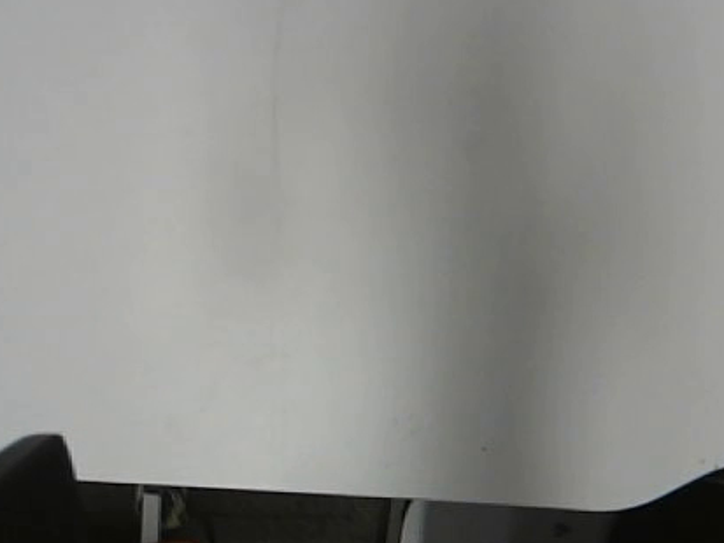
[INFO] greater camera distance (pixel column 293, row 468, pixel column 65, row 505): Pixel column 293, row 468
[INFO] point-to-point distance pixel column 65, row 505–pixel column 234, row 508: 1.160 m
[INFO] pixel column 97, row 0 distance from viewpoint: 0.292 m
